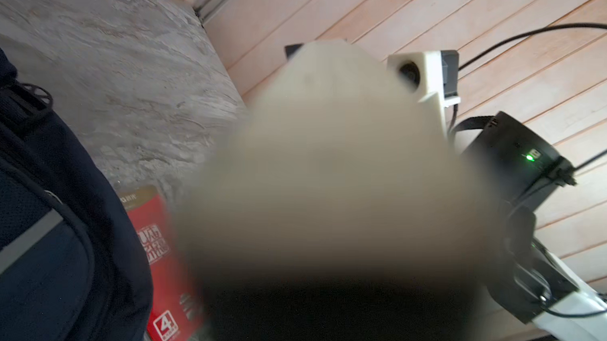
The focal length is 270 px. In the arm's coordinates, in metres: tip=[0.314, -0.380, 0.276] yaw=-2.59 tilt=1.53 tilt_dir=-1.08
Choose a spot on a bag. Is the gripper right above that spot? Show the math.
Bag: at (57, 282)
Going straight down, the gripper lands: below the picture
Offset right in the picture: about -0.051 m
Offset up in the picture: about 0.066 m
Picture right, in the arm's axes = (cos(yaw), sin(yaw)) = (cos(-2.59), sin(-2.59)) = (-0.852, -0.524)
Picture up, in the arm's axes = (-sin(yaw), cos(yaw)) = (0.524, -0.852)
Move = offset right * picture right + offset up * picture up = -0.051 * (-0.852, -0.524) + 0.066 * (0.524, -0.852) = (0.078, -0.030) m
Goal = tip + move = (0.314, -0.380) + (0.078, -0.030) = (0.392, -0.410) m
Distance to move = sqrt(0.078^2 + (-0.030)^2) = 0.084 m
Lined up (within 0.02 m)? 0.084 >= 0.02, so no
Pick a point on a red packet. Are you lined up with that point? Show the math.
Red packet: at (175, 321)
Going straight down, the gripper lands: below the picture
Offset right in the picture: about 0.062 m
Offset up in the picture: about 0.108 m
Picture right, in the arm's axes = (cos(yaw), sin(yaw)) = (cos(-2.59), sin(-2.59)) = (-0.852, -0.524)
Picture up, in the arm's axes = (-sin(yaw), cos(yaw)) = (0.524, -0.852)
Move = offset right * picture right + offset up * picture up = 0.062 * (-0.852, -0.524) + 0.108 * (0.524, -0.852) = (0.004, -0.125) m
Goal = tip + move = (0.314, -0.380) + (0.004, -0.125) = (0.318, -0.505) m
Distance to move = sqrt(0.004^2 + (-0.125)^2) = 0.125 m
Lined up (within 0.02 m)? 0.125 >= 0.02, so no
